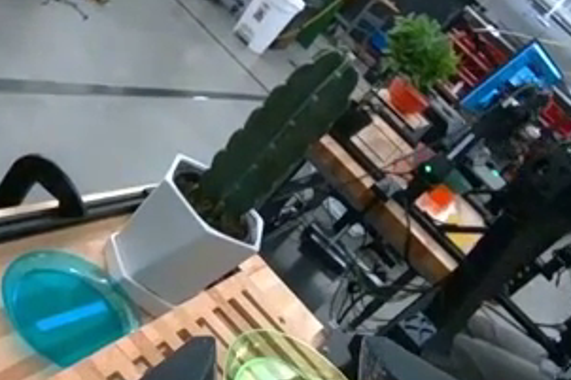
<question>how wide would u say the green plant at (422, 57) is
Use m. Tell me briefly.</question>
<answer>The true width of the green plant at (422, 57) is 0.20m.</answer>
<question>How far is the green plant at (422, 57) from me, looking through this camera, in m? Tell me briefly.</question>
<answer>In this image, the depth of the green plant at (422, 57) is roughly 1.83m.</answer>
